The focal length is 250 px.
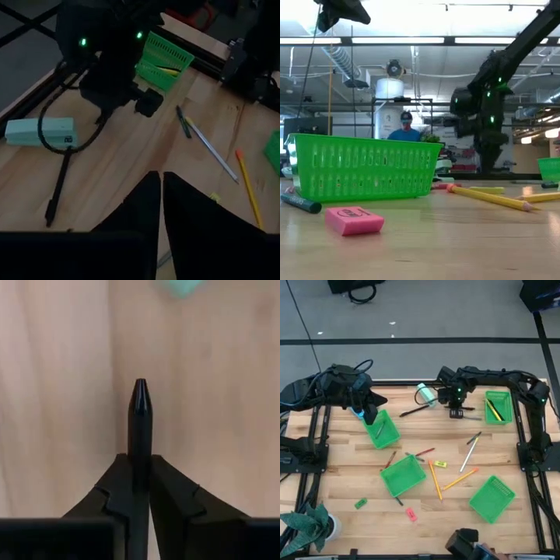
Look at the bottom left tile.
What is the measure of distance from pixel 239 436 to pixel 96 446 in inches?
2.76

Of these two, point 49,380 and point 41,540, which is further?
point 49,380

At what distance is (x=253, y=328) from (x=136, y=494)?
0.296 ft

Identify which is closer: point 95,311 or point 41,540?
point 41,540

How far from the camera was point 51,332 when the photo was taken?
10.9 centimetres

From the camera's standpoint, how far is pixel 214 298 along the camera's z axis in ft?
0.376

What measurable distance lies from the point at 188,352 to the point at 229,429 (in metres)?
0.043

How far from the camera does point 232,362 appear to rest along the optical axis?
0.121 m

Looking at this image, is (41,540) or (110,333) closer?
(41,540)

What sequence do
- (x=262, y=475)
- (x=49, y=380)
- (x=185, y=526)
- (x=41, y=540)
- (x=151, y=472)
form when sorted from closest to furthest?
(x=41, y=540) < (x=185, y=526) < (x=151, y=472) < (x=49, y=380) < (x=262, y=475)

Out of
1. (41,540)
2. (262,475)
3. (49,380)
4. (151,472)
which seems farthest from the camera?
(262,475)

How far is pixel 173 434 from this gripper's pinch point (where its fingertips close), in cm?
2.5

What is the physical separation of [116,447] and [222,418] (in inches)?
2.09

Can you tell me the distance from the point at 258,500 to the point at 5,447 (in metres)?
0.132

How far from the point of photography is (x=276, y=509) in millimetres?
139

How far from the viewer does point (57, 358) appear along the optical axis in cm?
11.2

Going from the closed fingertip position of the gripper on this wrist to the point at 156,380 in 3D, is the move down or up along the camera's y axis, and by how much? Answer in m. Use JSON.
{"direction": "up", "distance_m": 0.038}

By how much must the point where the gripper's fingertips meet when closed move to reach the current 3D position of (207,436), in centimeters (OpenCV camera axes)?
(3.2, -1.1, 1.8)

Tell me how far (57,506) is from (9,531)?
0.329ft

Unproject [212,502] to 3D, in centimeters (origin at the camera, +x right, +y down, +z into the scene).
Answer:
(1.9, 2.2, 6.7)

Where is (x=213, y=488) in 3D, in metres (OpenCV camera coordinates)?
(0.037, 0.035, 0.133)

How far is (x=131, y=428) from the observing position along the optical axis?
100mm

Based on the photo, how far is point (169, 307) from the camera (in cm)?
11.3

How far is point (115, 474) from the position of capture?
0.083 m

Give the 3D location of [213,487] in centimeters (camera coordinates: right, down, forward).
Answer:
(3.7, 3.5, 13.3)

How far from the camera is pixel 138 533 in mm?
100

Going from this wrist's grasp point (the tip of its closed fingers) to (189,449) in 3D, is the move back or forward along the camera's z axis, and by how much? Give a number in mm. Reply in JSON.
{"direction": "forward", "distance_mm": 18}
